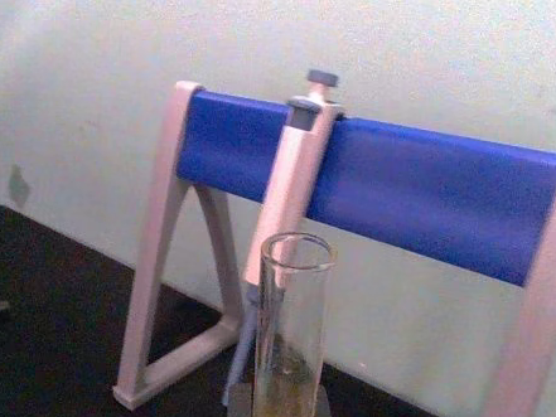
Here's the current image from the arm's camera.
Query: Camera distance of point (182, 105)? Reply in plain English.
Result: Measured from the camera, point (182, 105) is 384mm away.
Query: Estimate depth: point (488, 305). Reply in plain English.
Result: The depth of point (488, 305) is 404mm.
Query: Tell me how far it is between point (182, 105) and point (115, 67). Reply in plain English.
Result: Point (182, 105) and point (115, 67) sit about 260mm from each other.
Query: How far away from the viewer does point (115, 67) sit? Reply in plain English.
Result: The z-distance from the camera to point (115, 67) is 596mm.
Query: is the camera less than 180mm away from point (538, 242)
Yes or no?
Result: no
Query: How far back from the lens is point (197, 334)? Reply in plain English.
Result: The scene depth at point (197, 334) is 541mm.
